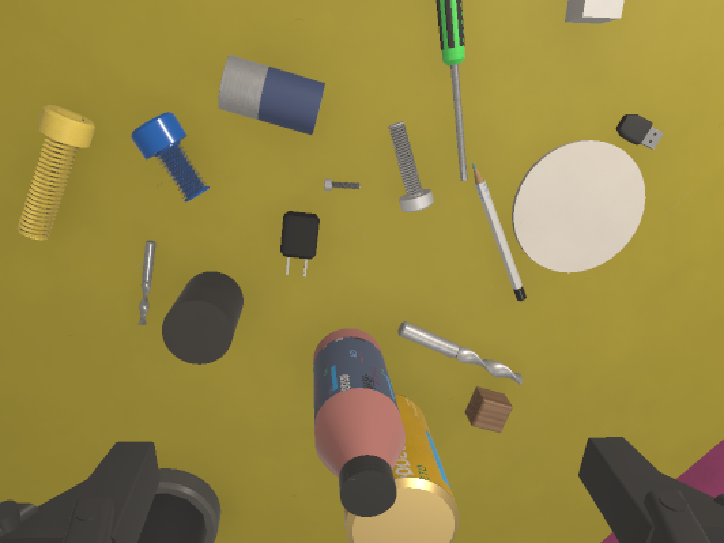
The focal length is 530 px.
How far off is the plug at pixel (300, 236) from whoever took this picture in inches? 14.1 inches
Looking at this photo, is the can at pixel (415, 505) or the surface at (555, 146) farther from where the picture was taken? the surface at (555, 146)
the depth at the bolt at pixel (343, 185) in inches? 14.4 inches
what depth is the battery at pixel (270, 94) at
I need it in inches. 12.5 inches
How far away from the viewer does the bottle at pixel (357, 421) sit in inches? 11.7 inches
